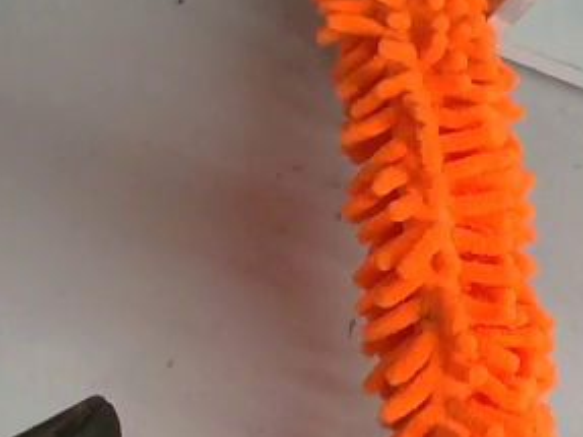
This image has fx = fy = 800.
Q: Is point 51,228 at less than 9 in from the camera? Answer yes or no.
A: no
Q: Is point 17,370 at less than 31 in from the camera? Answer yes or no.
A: yes
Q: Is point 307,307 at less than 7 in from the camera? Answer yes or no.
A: no
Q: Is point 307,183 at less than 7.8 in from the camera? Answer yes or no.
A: no
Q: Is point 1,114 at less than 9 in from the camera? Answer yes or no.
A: no
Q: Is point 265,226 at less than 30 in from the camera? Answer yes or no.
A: yes
